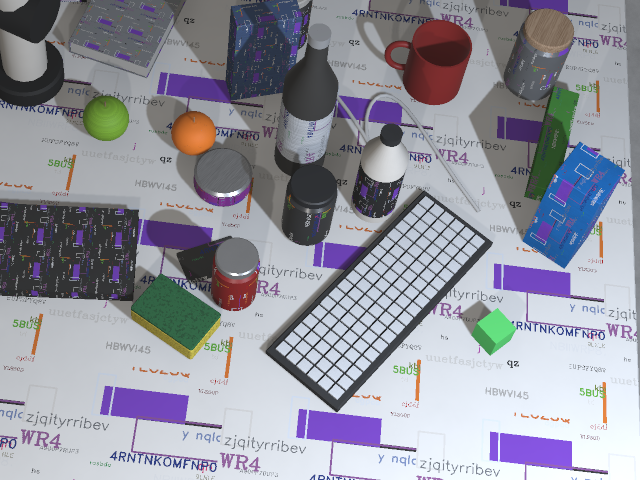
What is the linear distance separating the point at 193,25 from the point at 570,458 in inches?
34.88

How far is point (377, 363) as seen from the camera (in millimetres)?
1877

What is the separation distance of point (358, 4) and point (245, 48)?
11.88 inches

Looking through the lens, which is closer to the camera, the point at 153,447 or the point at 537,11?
the point at 153,447

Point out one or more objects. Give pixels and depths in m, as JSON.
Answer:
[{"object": "mug", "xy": [436, 50], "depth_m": 2.142}]

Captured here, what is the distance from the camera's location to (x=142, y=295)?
186.6 cm

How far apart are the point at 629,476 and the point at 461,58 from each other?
69.0 cm

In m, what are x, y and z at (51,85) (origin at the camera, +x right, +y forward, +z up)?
(-0.400, 2.024, 0.230)

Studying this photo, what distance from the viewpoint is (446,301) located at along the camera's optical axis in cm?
195.2

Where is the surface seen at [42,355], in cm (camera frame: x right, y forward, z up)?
(-37.7, 184.6, -15.7)

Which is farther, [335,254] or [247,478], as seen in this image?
[335,254]

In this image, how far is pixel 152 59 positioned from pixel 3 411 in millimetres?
602

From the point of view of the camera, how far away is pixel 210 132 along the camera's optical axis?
1992 mm

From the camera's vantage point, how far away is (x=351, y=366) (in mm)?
1871

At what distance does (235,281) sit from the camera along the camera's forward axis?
182.9 centimetres

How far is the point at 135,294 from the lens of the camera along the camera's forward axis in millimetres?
1906

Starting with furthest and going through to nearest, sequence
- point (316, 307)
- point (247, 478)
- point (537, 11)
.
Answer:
point (537, 11) → point (316, 307) → point (247, 478)

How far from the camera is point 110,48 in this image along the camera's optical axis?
207.5cm
